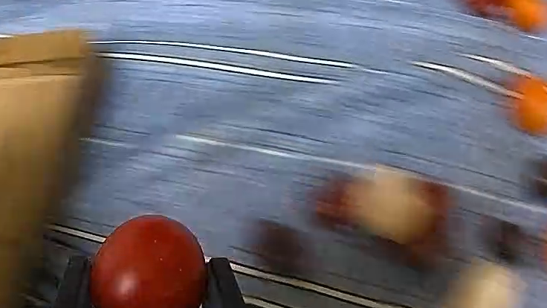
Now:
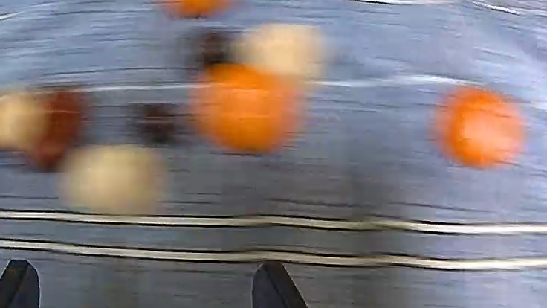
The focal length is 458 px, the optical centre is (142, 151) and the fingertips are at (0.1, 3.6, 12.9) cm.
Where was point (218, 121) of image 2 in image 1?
out of view
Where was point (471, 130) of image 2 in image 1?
out of view
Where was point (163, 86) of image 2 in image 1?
[506, 201]
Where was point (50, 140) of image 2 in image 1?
[431, 240]
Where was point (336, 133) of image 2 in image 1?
out of view
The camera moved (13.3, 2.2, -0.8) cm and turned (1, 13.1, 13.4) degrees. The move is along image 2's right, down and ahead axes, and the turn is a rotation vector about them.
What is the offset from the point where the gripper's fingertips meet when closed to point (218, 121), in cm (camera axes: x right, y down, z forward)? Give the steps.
In image 1: out of view, so can't triangulate
Estimated depth ≈ 18.0 cm
Right of the camera = (x - centre x) × depth / focal length = (218 - 142) × 18.0 / 458 = 3.0 cm
Down from the camera = (y - centre y) × depth / focal length = (121 - 151) × 18.0 / 458 = -1.2 cm
From the fingertips = (right, down, depth) - fingertips = (3.0, -1.2, 18.0) - (0.1, 3.6, 12.9) = (2.9, -4.8, 5.1) cm
Between the fingers? no
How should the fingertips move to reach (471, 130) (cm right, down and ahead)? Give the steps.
In image 1: out of view, so can't triangulate
Estimated depth ≈ 14.8 cm
Right of the camera ≈ 13.2 cm
Down from the camera ≈ -0.8 cm
From the fingertips = (right, down, depth) - fingertips = (13.2, -0.8, 14.8) - (0.1, 3.6, 12.9) = (13.1, -4.4, 1.9) cm
Between the fingers? no
